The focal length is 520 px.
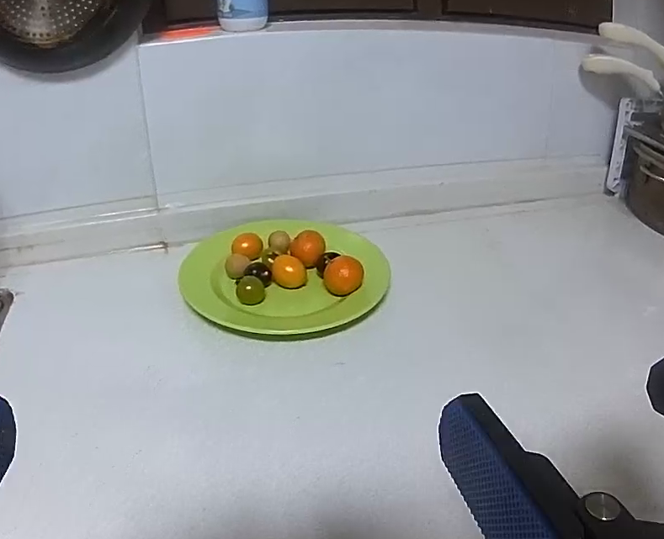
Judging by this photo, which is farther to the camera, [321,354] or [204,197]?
[204,197]

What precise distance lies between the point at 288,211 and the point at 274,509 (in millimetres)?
404

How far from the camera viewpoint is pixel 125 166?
56.7 cm

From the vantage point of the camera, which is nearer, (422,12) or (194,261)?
(194,261)

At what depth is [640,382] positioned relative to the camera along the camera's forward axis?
420 millimetres

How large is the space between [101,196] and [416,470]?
0.47 meters

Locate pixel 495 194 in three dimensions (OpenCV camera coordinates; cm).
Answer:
(24.2, -10.6, 72.7)

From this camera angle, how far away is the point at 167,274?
562 mm

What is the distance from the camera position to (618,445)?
0.36m

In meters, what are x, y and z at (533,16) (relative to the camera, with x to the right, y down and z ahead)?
(0.329, -0.378, 0.691)

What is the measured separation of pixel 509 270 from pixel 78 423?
1.570ft

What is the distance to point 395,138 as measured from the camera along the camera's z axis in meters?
0.65

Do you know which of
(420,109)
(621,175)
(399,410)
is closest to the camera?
(399,410)

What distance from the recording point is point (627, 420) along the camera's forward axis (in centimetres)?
38.1

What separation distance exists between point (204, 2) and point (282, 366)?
438 mm

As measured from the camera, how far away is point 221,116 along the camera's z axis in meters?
0.57

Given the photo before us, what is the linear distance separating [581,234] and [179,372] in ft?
1.82

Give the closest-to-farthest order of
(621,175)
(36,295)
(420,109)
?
(36,295)
(420,109)
(621,175)

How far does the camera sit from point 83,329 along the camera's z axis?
466 mm

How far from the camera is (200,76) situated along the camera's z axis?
0.54m

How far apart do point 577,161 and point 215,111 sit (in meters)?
0.57

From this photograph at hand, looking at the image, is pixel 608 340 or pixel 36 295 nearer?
pixel 608 340

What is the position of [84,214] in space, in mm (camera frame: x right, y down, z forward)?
(-300, -67, 577)
